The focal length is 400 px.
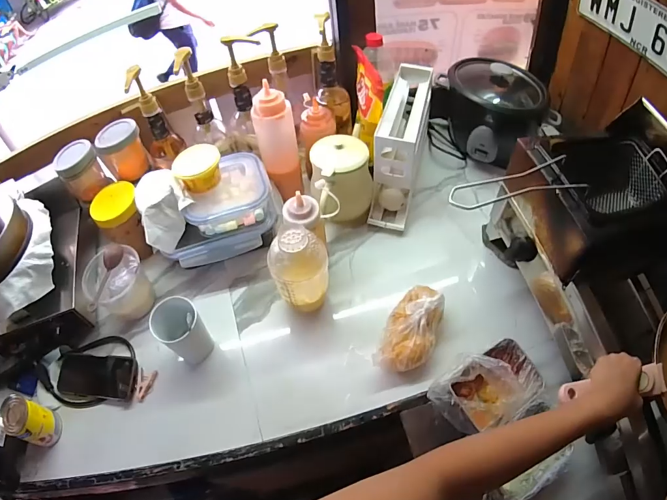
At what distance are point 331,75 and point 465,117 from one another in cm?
29.4

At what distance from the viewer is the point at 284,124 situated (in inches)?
27.89

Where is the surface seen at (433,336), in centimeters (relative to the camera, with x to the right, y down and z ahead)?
(15.5, 12.9, 59.4)

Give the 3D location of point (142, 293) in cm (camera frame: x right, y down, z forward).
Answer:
(-33.0, 7.2, 63.9)

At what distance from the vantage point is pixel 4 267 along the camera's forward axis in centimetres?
50.1

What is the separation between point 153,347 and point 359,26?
0.714 metres

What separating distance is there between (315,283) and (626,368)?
1.462ft

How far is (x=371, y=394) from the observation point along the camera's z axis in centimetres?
58.5

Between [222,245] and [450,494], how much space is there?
52.5 cm

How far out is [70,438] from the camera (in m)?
0.531

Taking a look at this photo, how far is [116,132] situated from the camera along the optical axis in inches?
25.90

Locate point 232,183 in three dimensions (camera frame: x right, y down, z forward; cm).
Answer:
(-18.0, -12.3, 70.9)

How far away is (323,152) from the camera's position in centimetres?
68.5

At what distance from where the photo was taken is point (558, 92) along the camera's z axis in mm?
885

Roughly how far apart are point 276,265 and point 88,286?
0.350 meters

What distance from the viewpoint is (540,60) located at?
0.882 metres

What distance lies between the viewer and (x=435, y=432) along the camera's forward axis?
0.551m
